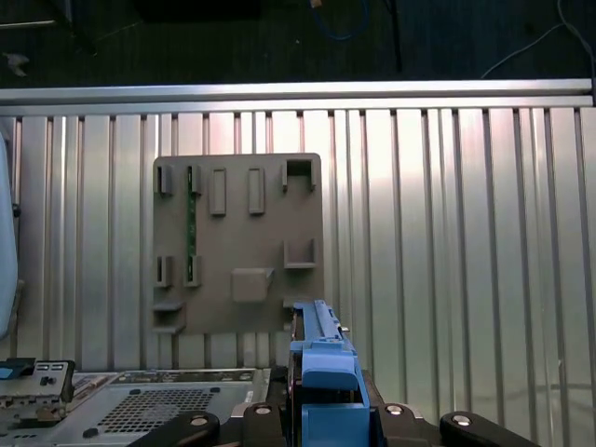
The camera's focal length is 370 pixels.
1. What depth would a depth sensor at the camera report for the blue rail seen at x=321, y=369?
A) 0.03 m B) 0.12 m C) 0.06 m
B) 0.12 m
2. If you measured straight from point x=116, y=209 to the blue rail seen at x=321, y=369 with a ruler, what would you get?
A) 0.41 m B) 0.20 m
A) 0.41 m
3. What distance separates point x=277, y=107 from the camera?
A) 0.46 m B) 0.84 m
A) 0.46 m
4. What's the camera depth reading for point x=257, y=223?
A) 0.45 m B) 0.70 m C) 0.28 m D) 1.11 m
A) 0.45 m
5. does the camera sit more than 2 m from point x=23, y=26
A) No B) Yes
A) No
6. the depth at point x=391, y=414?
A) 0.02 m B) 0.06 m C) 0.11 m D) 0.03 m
C) 0.11 m
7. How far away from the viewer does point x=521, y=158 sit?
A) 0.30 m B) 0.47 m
B) 0.47 m
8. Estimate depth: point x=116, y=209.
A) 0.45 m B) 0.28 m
A) 0.45 m
